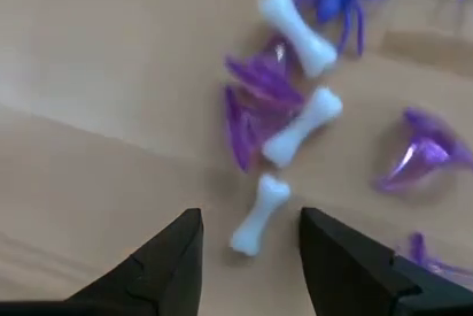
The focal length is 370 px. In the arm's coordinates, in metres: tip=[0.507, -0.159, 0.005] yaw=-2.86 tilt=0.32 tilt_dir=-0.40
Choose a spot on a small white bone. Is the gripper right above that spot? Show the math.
Small white bone: at (274, 192)
Where the gripper would land: (260, 218)
Error right in the picture ≈ 0.005 m
Error up in the picture ≈ 0.009 m
Picture right, in the arm's axes = (cos(yaw), sin(yaw)) = (cos(-2.86), sin(-2.86)) = (-0.961, -0.278)
Picture up, in the arm's axes = (-sin(yaw), cos(yaw)) = (0.278, -0.961)
Move = error right × picture right + error up × picture up = 0.005 × (-0.961, -0.278) + 0.009 × (0.278, -0.961) = (-0.002, -0.010) m
Goal = tip + move = (0.507, -0.159) + (-0.002, -0.010) = (0.505, -0.169) m
Length of the move = √((-0.002)² + (-0.010)²) = 0.010 m
Lined up (within 0.02 m)? 0.010 < 0.02, so yes
